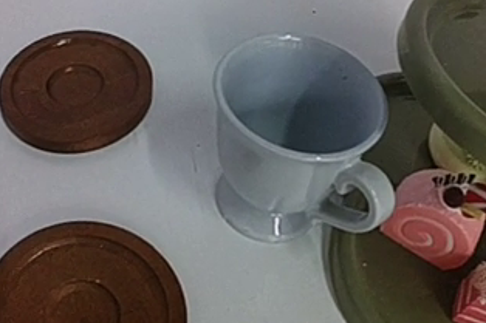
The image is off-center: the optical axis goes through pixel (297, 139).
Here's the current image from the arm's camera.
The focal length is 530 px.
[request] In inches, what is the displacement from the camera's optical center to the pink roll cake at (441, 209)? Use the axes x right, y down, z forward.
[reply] (3.2, 1.6, 11.3)
